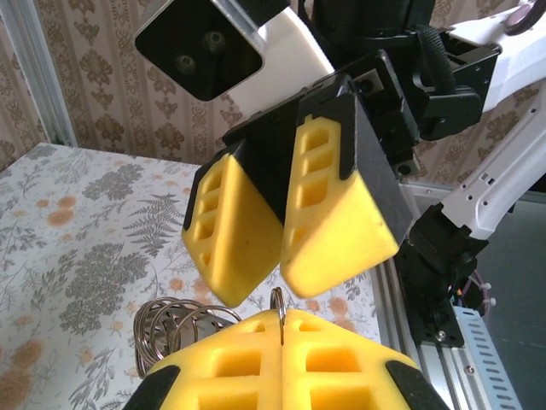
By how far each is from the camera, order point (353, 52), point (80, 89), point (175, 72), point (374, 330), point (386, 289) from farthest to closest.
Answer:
point (80, 89), point (386, 289), point (374, 330), point (353, 52), point (175, 72)

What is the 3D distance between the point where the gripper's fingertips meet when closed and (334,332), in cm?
2.2

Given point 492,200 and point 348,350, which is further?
point 492,200

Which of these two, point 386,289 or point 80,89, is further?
point 80,89

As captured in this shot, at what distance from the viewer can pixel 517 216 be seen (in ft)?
2.318

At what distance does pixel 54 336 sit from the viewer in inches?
16.12

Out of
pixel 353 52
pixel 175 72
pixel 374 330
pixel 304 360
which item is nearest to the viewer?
pixel 304 360

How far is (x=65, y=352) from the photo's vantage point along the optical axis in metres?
0.396

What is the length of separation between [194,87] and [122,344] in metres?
0.380

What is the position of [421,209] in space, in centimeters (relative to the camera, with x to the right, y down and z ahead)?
(30.3, 0.9, 68.7)

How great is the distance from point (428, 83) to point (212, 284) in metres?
0.201

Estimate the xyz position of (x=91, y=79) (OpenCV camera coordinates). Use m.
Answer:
(-0.386, -0.263, 0.690)

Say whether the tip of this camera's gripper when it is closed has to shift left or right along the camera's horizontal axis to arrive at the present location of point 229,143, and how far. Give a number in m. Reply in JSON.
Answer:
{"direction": "left", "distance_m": 0.025}

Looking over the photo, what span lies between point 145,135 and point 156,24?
694 mm

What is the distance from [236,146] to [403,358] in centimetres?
11.8

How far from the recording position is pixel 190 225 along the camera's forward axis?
0.140 meters

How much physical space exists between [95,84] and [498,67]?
2.386 feet

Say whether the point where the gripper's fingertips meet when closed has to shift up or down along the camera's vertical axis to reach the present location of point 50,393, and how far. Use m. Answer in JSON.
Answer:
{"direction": "down", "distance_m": 0.172}

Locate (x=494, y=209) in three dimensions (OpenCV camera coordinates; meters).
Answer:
(0.265, 0.005, 0.399)

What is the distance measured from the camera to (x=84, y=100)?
2.369 feet

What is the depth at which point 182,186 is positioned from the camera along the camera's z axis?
25.99 inches

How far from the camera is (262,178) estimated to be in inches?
6.43

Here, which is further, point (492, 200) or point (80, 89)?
point (80, 89)

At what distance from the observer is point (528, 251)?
2.054 feet

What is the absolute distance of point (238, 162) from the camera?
149 millimetres

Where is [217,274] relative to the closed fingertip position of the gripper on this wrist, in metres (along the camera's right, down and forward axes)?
(-0.023, -0.010, 0.024)

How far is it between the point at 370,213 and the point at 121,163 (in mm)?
698
